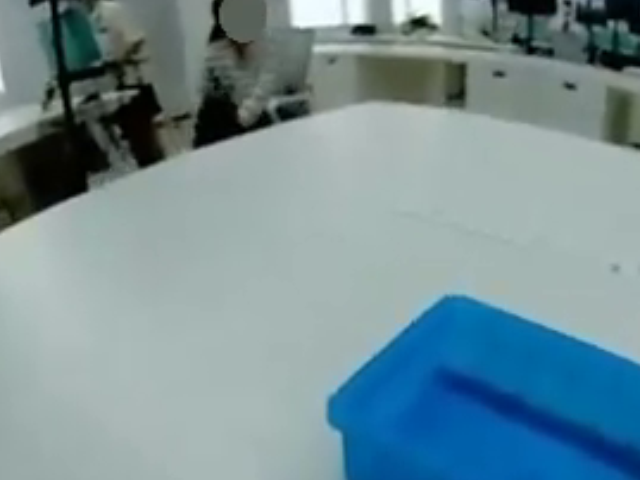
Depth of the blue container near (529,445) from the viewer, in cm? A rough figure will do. 24
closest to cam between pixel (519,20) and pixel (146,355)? pixel (146,355)
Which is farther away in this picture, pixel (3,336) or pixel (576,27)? pixel (576,27)
